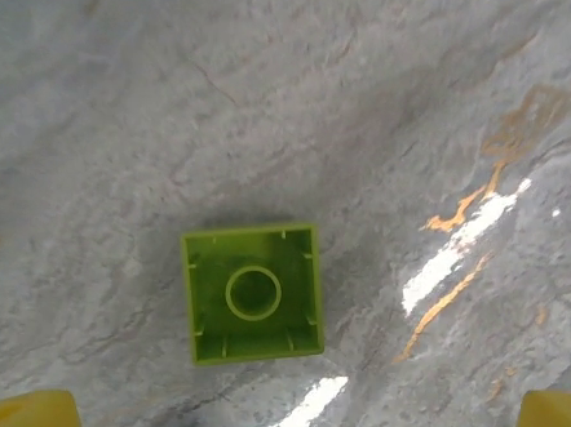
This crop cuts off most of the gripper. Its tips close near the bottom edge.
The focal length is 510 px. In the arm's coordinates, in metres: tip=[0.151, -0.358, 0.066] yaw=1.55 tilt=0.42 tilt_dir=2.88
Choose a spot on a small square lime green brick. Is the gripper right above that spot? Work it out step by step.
Small square lime green brick: pixel (252, 276)
Spot straight below the gripper: (284, 371)
Error right in the picture: about -0.006 m
Error up in the picture: about 0.023 m
Picture right, in the arm's axes = (cos(yaw), sin(yaw)) = (cos(1.55), sin(1.55)) = (0.021, 1.000)
Picture up, in the arm's axes = (-sin(yaw), cos(yaw)) = (-1.000, 0.021)
Move = error right * picture right + error up * picture up = -0.006 * (0.021, 1.000) + 0.023 * (-1.000, 0.021) = (-0.023, -0.006) m
Goal = tip + move = (0.151, -0.358) + (-0.023, -0.006) = (0.128, -0.364) m
Length of the move = sqrt((-0.023)^2 + (-0.006)^2) = 0.024 m
Lined up (within 0.02 m)? 0.024 >= 0.02, so no
